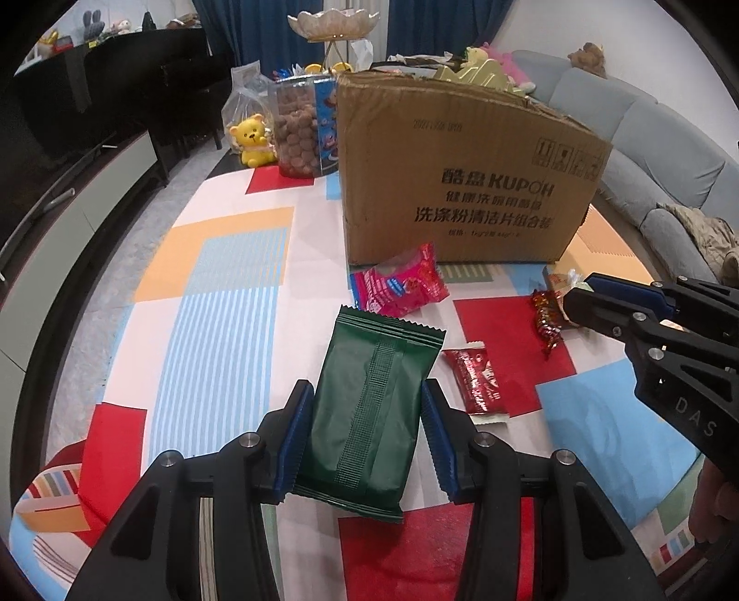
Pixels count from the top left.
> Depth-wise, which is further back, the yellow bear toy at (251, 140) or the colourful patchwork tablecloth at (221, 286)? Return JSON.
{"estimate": "yellow bear toy"}
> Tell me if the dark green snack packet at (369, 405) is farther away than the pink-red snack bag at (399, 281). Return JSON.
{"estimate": false}
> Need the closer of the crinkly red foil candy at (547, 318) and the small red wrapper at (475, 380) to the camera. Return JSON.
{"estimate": "small red wrapper"}
